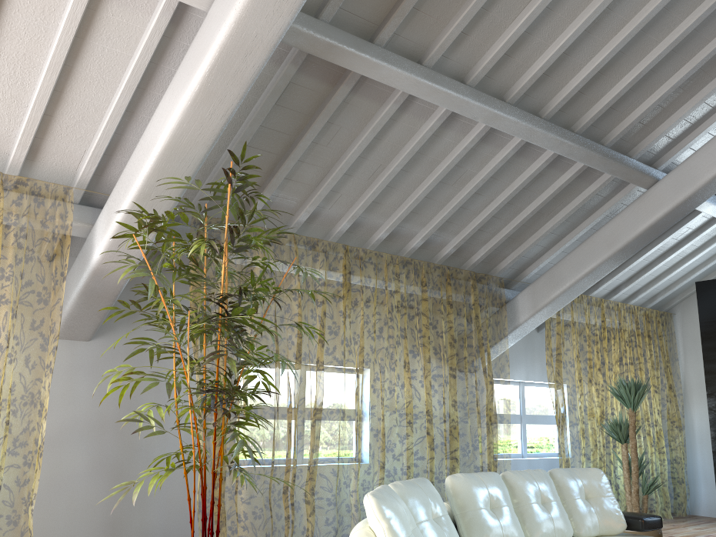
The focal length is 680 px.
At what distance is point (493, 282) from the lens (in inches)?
476

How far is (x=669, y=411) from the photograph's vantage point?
20.3 meters

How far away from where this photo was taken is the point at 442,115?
5030 millimetres

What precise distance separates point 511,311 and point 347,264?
9.01m

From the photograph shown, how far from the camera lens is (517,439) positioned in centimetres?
841

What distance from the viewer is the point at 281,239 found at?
10.6 metres

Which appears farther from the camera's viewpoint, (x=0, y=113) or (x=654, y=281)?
(x=654, y=281)

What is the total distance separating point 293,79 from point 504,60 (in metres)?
1.53

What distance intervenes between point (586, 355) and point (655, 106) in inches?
361

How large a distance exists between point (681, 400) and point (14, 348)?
44.4 feet

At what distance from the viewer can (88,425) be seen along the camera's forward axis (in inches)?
205

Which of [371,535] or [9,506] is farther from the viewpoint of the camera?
[9,506]

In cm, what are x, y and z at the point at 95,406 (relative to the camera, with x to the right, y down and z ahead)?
(-202, 106, 527)

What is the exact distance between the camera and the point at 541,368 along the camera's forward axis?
28.4 ft

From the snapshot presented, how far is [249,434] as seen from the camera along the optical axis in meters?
9.64

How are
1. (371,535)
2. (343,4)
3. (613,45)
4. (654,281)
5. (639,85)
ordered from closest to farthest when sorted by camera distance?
(371,535) → (343,4) → (613,45) → (639,85) → (654,281)

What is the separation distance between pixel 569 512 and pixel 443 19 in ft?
10.6

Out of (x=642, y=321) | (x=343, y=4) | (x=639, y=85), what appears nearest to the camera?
(x=343, y=4)

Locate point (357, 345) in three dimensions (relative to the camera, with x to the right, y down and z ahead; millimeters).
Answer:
(-11, 1101, 9837)

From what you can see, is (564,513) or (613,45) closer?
(564,513)

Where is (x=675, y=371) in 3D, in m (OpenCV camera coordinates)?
(7.31, 2.38, 15.70)

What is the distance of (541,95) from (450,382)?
10.5 meters

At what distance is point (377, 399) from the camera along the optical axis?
10546 millimetres
